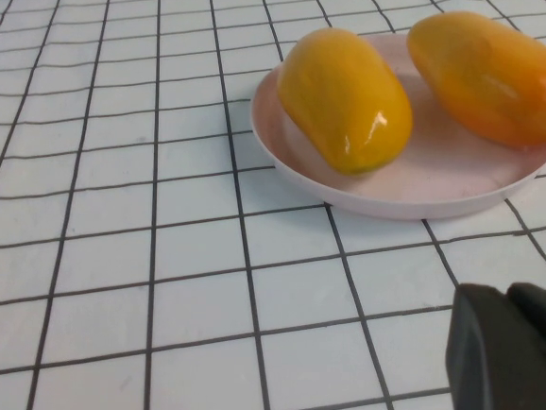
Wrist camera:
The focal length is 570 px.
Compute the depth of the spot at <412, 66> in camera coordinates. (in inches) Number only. 16.2
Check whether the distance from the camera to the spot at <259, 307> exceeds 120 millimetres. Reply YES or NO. YES.
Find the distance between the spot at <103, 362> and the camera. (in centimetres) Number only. 25.2
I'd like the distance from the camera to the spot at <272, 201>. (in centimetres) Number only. 32.4
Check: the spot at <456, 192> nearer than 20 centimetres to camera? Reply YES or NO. NO.
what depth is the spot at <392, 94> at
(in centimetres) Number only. 30.8
